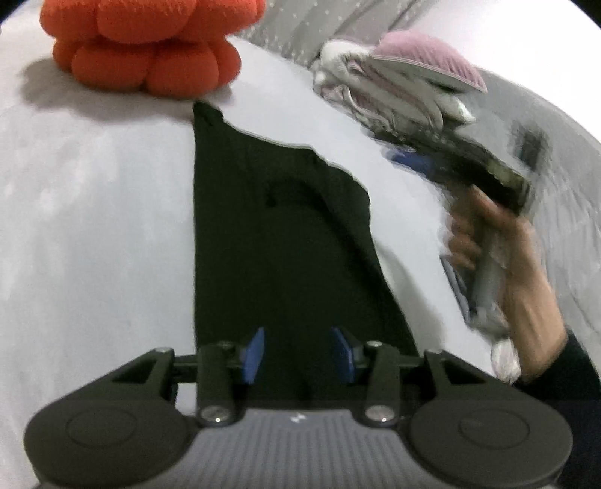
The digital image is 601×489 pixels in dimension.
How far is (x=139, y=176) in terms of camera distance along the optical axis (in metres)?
0.239

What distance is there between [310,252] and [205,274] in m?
0.129

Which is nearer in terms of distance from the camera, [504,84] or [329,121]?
[329,121]

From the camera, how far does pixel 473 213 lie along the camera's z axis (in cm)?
23.3

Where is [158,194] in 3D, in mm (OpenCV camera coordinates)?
(-135, -66, 241)

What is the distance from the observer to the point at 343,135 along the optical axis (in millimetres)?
683

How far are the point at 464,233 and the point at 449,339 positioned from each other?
0.209 metres

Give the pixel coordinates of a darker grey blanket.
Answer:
[564,196]

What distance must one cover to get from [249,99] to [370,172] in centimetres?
31.4

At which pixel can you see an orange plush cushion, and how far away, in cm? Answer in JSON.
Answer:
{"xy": [147, 49], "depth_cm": 26.4}

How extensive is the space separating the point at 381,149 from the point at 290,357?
31.65 inches

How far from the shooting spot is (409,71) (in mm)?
743

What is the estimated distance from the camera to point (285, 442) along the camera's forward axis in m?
0.049

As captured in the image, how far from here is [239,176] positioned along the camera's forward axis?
312 mm

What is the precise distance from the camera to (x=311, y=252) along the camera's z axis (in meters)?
0.312

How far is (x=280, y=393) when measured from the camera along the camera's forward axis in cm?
19.4

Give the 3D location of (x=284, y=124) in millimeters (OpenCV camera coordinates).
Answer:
(-28, -279, 515)

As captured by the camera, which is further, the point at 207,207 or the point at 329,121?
the point at 329,121

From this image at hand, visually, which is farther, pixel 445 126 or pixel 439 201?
pixel 445 126

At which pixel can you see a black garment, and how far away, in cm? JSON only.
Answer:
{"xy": [278, 241], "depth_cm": 29.1}

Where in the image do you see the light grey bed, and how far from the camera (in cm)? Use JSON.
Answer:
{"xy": [94, 226], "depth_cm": 18.2}
